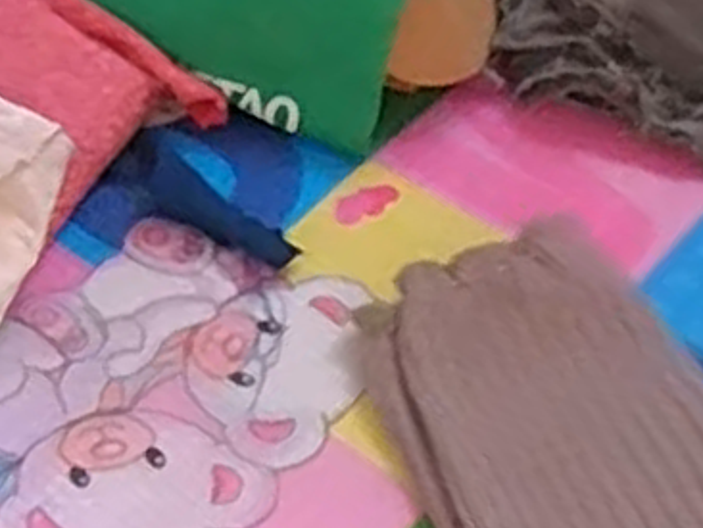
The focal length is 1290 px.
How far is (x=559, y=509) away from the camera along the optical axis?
2.208ft

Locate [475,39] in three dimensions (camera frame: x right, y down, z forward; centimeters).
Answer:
(8.6, -15.5, 91.5)

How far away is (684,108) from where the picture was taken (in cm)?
87.1

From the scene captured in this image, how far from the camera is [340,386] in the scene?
751 millimetres

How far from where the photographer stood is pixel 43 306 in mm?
794

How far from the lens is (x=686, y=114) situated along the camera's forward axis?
87.1cm

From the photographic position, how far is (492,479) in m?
0.691

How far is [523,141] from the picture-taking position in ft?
2.936

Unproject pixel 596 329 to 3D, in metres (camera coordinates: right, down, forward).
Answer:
(0.138, 0.037, 0.735)

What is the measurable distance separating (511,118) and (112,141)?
27.5cm

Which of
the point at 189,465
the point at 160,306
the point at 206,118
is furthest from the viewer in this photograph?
the point at 206,118

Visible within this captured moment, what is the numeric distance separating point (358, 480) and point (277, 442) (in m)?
0.054

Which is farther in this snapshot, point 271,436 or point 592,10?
point 592,10

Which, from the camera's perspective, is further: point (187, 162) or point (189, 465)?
point (187, 162)

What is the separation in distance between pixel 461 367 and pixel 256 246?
0.176 m

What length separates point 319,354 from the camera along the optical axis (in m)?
0.767

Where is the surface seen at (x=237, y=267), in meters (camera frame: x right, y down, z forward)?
(-0.073, 0.003, 0.827)

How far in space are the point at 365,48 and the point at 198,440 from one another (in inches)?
11.80

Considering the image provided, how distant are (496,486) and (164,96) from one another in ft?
1.243

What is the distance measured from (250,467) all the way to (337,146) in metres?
0.261

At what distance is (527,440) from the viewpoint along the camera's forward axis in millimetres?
704

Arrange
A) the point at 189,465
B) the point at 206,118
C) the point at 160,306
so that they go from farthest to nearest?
the point at 206,118 > the point at 160,306 > the point at 189,465
